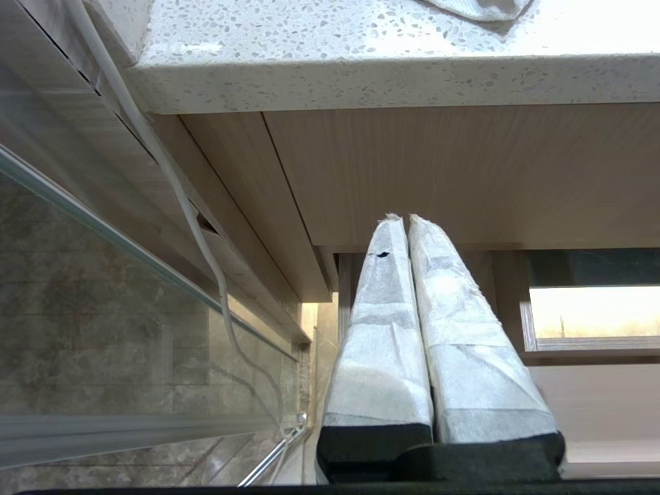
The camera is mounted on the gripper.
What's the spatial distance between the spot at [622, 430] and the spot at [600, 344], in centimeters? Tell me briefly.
Going straight from the spot at [622, 430] to the spot at [600, 344] covers 17.3 centimeters.
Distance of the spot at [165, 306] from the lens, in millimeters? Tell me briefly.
The spot at [165, 306] is at a depth of 363 millimeters.
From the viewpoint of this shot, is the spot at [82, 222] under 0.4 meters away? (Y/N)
Y
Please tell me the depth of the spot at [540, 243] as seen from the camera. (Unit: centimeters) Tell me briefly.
The spot at [540, 243] appears at a camera distance of 53.5 centimeters.
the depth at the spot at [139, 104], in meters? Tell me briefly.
The estimated depth of the spot at [139, 104] from the camera is 0.254 meters.
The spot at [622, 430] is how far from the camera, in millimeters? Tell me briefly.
The spot at [622, 430] is at a depth of 628 millimeters.
